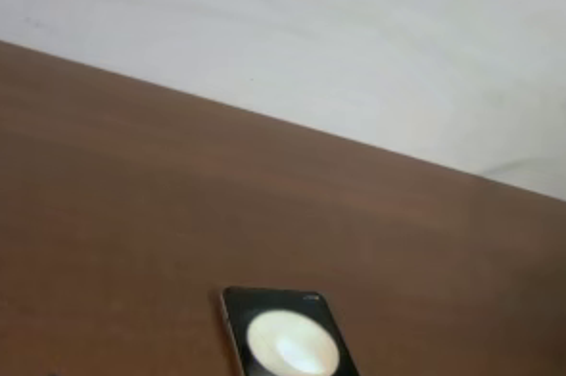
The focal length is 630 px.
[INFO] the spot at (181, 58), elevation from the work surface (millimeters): 32
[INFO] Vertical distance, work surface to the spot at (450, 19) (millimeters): 157
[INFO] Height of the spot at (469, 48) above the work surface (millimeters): 137
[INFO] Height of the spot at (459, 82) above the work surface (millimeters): 100
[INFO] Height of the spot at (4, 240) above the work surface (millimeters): 0
